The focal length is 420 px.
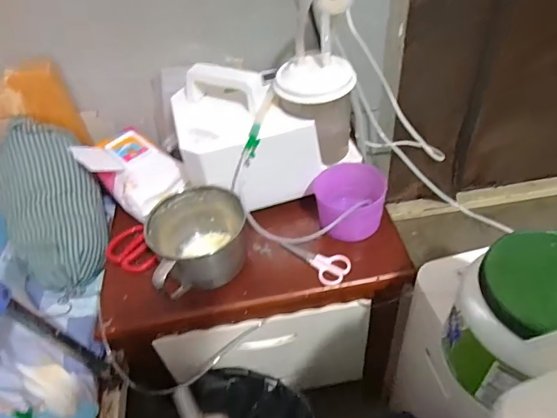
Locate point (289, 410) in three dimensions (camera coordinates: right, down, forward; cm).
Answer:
(1.8, 33.6, 70.9)

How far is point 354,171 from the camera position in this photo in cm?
67.0

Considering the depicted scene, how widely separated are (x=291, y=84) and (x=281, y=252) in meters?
0.26

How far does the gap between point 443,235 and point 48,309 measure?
0.97 meters

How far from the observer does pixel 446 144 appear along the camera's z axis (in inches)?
44.84

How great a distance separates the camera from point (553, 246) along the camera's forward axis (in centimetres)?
37.4

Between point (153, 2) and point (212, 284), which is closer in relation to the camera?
point (212, 284)

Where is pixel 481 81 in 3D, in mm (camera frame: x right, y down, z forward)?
(495, -310, 1035)

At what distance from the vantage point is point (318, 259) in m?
0.63

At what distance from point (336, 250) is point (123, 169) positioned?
0.37 metres

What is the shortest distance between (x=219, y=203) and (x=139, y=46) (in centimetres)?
36.4

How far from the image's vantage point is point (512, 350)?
0.35 m

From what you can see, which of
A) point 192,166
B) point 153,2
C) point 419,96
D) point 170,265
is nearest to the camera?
point 170,265

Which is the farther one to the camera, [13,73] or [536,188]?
[536,188]

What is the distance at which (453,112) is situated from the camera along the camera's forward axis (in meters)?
1.09

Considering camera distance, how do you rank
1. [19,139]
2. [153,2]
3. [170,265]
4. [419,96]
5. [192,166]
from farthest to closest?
[419,96] > [153,2] > [19,139] > [192,166] > [170,265]

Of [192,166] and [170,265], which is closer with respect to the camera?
[170,265]

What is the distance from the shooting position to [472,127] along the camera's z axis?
111.4 cm

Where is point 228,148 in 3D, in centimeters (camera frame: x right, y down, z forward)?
(-7.2, -8.7, 60.8)

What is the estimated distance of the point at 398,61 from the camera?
0.81 metres

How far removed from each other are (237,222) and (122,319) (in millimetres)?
216

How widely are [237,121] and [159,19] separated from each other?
310 mm

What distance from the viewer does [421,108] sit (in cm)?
109.0
